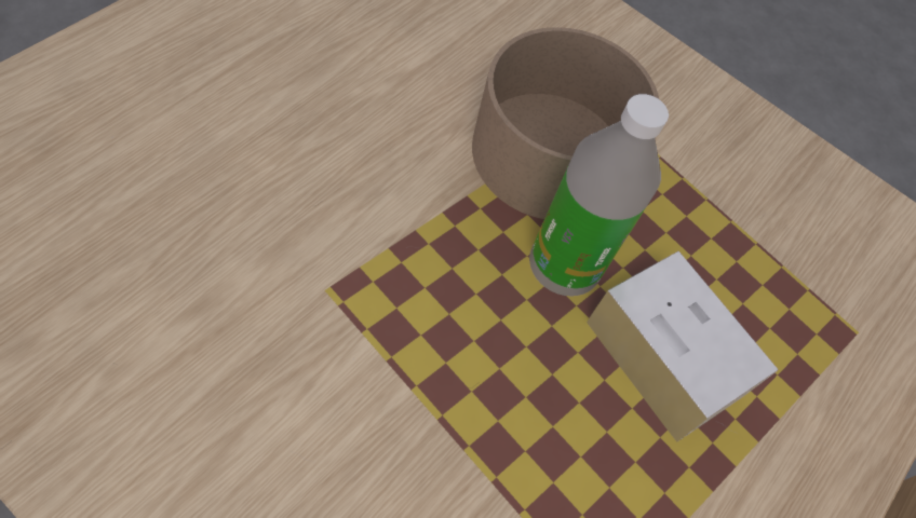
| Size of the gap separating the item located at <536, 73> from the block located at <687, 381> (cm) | 8.9 |
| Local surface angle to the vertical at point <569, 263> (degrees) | 0 |
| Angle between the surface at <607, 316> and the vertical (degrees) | 0 |
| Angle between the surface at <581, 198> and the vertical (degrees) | 0 |
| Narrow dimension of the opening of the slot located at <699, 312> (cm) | 1.0 |
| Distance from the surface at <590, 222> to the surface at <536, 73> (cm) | 24.4 |
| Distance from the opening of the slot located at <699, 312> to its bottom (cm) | 0.5 |
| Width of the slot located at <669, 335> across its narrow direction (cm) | 1.3 |
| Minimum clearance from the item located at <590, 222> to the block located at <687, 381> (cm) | 2.4 |
